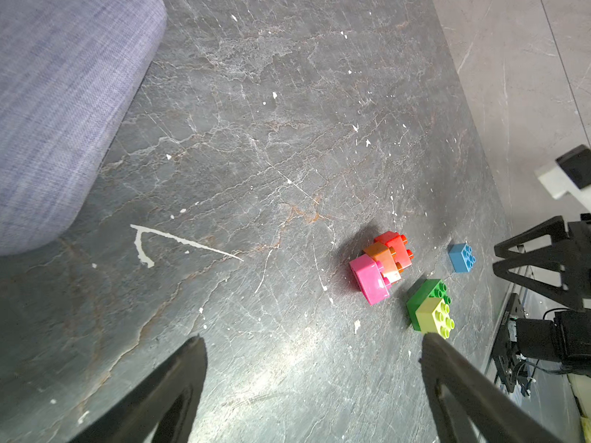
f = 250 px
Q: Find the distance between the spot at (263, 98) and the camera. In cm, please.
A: approximately 21.8 centimeters
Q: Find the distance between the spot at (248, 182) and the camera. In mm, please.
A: approximately 195 millimeters
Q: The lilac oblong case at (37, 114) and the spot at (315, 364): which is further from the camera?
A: the spot at (315, 364)
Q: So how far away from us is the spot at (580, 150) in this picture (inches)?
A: approximately 8.5 inches
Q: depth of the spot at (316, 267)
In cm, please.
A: approximately 21.9 centimeters
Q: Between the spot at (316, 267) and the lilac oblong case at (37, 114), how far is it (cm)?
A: approximately 18.4 centimeters
